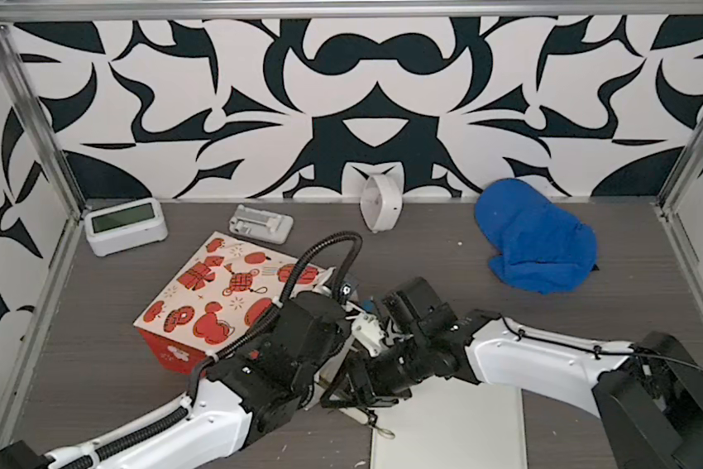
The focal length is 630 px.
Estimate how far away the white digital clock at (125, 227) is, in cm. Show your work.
Real size ~ 14.9 cm
Edge pixels: (83, 237), (167, 217)
Apparent size = sqrt((167 - 83)**2 + (237 - 217)**2) = 86 px
Depth = focal length * real size / apparent size = 630 * 14.9 / 86 = 109.2 cm
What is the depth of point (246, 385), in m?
0.607
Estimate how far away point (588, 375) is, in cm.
55.0
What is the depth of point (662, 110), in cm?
113.2
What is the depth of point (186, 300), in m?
0.934
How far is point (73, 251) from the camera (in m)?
1.194
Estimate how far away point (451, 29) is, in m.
1.005
